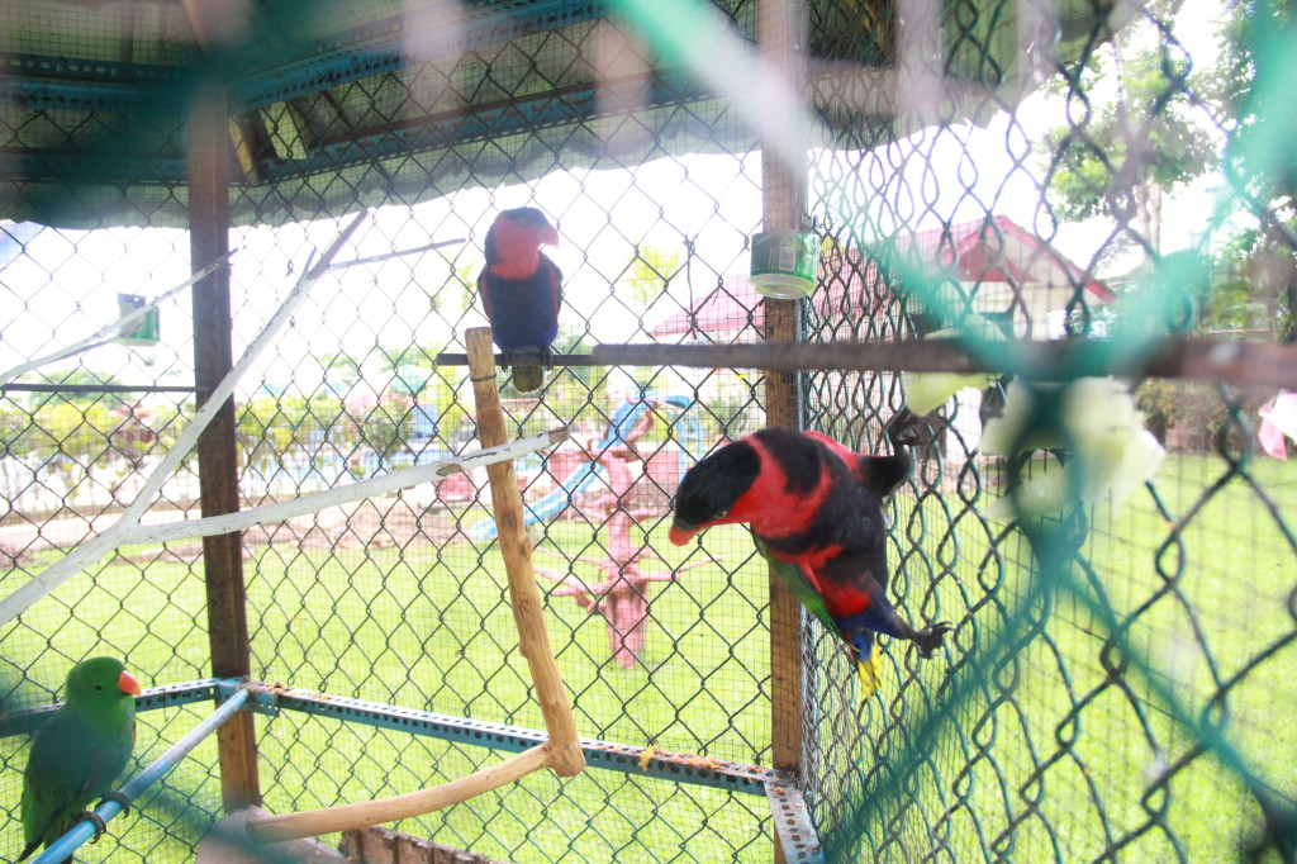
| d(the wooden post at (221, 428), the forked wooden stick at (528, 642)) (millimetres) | 943 |
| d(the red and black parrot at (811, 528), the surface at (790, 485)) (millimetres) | 42 |
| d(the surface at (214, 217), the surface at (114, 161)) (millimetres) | 369 |
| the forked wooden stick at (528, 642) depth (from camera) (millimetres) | 923 |
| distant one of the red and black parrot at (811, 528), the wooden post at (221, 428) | wooden post |
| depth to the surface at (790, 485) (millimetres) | 623 |
